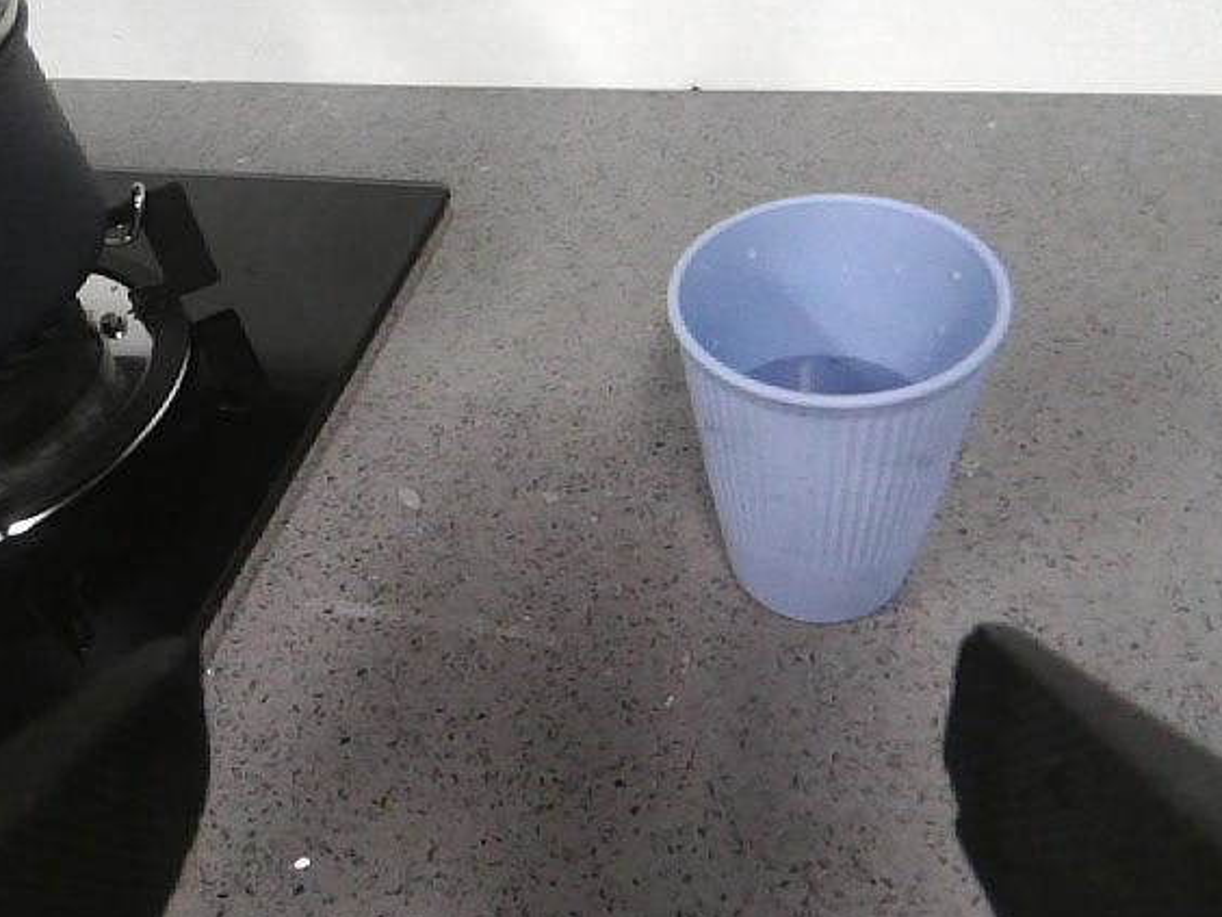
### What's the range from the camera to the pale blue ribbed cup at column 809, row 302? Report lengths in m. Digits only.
0.300

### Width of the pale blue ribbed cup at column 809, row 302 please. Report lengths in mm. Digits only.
75

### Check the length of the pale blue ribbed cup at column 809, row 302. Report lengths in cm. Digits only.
11.4

